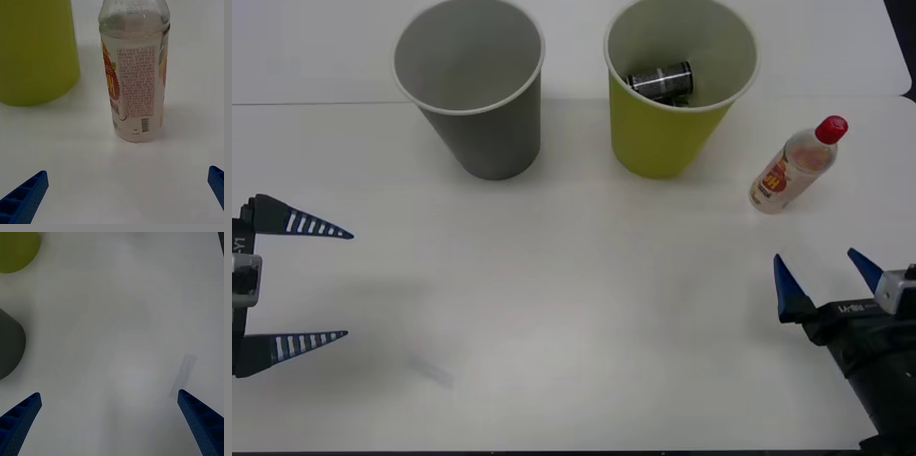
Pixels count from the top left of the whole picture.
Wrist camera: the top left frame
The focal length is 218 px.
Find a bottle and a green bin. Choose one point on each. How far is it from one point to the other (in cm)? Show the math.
Bottle: at (137, 62), depth ≈ 20.2 cm
Green bin: at (33, 23), depth ≈ 26.6 cm
Gap in the image plane ≈ 14.0 cm
Depth gap = 26.6 − 20.2 = 6.4 cm
Distance = √(gap in the image plane² + depth gap²) = √(14.0² + 6.4²) = 15.4 cm
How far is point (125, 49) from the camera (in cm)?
19.3
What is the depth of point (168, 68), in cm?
39.3
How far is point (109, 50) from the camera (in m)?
0.203
